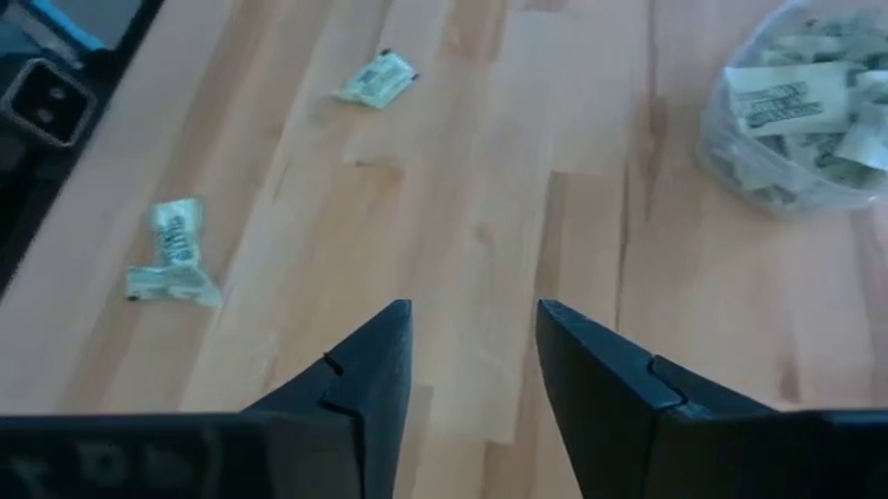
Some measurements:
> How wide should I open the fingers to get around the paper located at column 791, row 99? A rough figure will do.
0.03 m wide.
